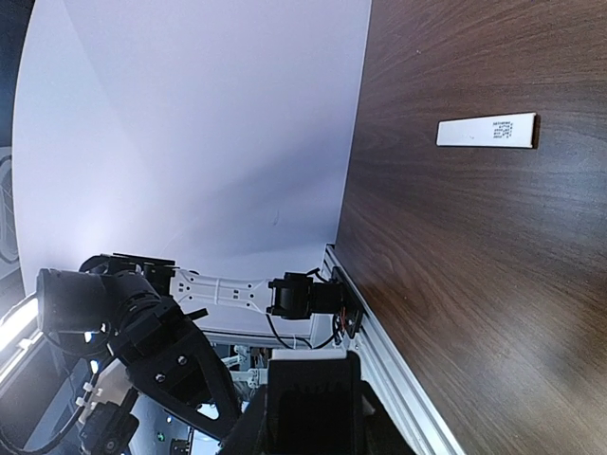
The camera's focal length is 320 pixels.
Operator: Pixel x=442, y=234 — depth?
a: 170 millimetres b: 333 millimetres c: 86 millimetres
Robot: b
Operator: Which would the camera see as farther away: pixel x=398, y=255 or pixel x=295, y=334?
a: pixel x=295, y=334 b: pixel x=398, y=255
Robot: a
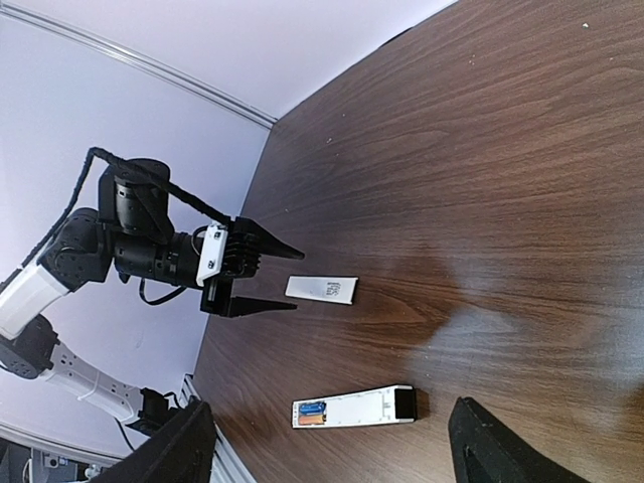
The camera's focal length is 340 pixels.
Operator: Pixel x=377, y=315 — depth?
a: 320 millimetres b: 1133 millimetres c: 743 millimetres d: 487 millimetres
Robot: a
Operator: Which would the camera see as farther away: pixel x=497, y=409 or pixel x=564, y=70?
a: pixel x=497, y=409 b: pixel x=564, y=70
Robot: b
